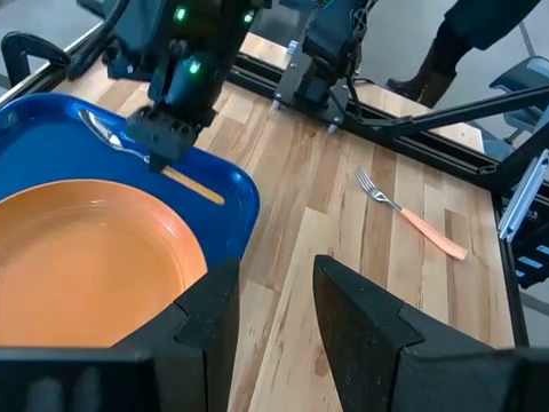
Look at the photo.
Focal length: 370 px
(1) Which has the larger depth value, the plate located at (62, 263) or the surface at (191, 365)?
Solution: The plate located at (62, 263) is further.
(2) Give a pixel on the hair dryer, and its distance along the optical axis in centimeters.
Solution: The camera can't see the hair dryer from here.
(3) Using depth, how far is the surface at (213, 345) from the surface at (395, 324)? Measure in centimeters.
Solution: Estimated: 3.2 centimetres.
